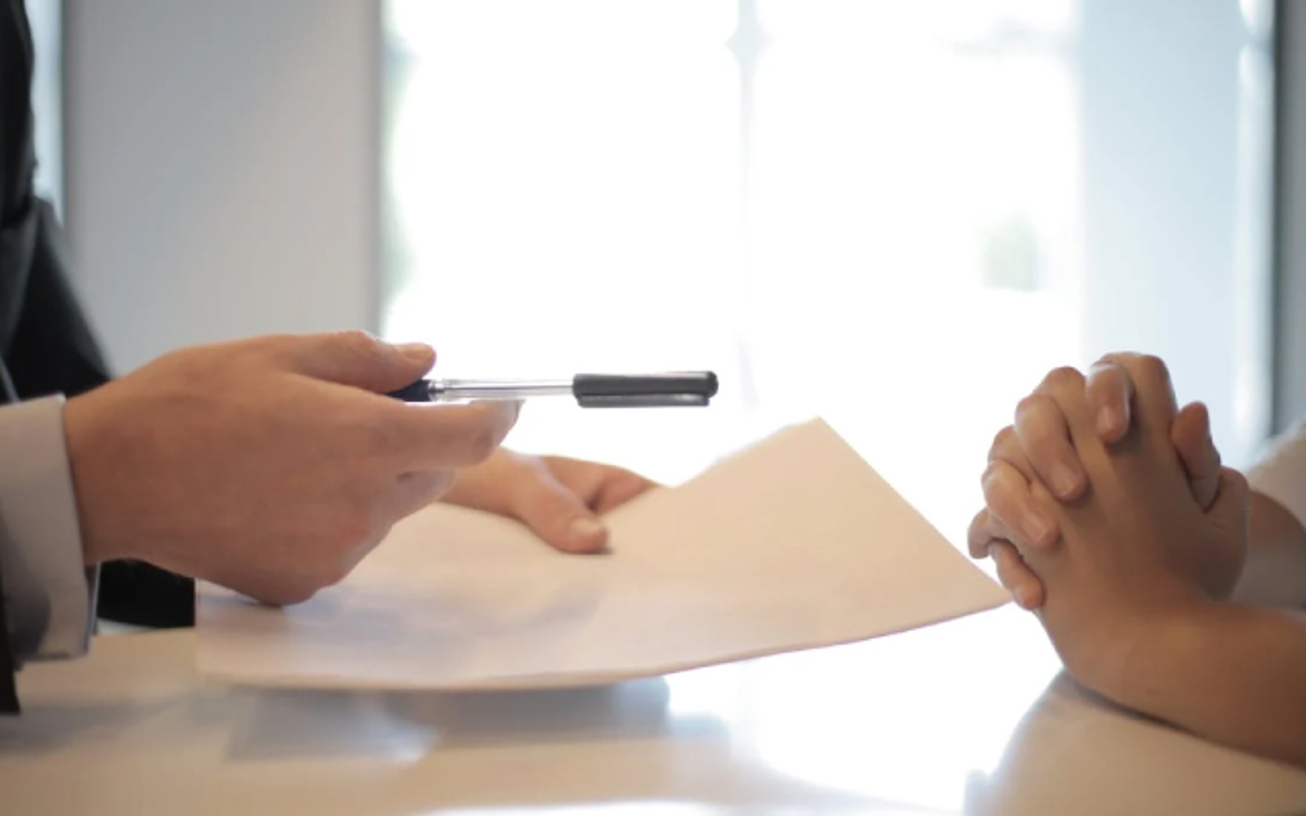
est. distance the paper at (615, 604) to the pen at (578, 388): 0.076m.
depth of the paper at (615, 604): 0.588m.
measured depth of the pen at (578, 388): 0.588m.
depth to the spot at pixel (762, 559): 0.619m.
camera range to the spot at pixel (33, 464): 0.542m.
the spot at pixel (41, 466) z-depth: 0.542m.
